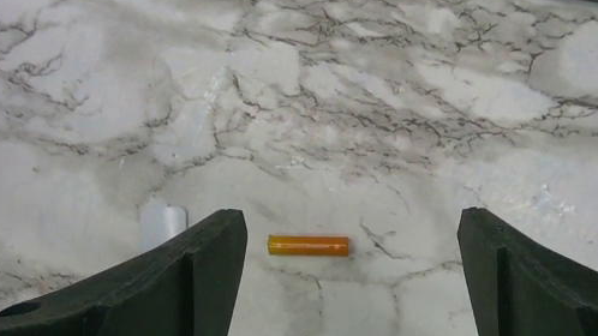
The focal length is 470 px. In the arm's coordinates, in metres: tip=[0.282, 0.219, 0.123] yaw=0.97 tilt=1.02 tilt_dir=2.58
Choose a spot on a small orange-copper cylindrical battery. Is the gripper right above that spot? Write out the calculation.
Small orange-copper cylindrical battery: at (280, 245)
Spot straight below the gripper: (372, 223)
Offset right in the picture: about -0.048 m
Offset up in the picture: about -0.011 m
Picture right, in the arm's axes = (cos(yaw), sin(yaw)) = (cos(0.97), sin(0.97)) = (0.565, 0.825)
Picture up, in the arm's axes = (-sin(yaw), cos(yaw)) = (-0.825, 0.565)
Move = offset right * picture right + offset up * picture up = -0.048 * (0.565, 0.825) + (-0.011) * (-0.825, 0.565) = (-0.018, -0.046) m
Target = tip + move = (0.282, 0.219) + (-0.018, -0.046) = (0.264, 0.173) m
Length of the move = sqrt((-0.018)^2 + (-0.046)^2) = 0.049 m
Lined up (within 0.02 m)? 0.049 >= 0.02, so no
